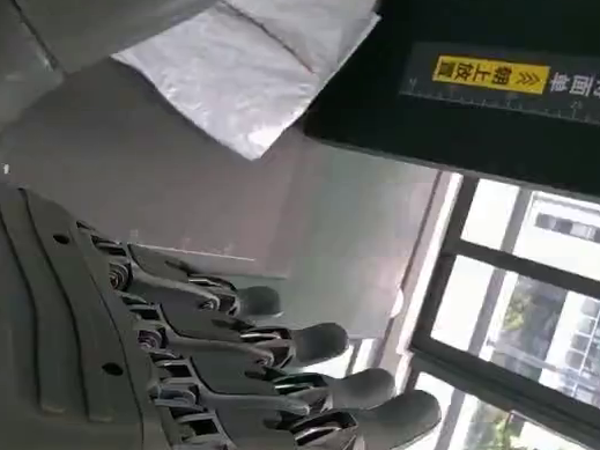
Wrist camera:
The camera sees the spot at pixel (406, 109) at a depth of 38.2 centimeters.
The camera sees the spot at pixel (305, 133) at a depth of 44.5 centimeters.
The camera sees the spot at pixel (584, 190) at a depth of 29.8 centimeters.
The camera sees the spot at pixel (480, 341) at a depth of 194.4 centimeters.
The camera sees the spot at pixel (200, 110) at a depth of 34.9 centimeters.
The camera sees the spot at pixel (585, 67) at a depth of 30.5 centimeters.
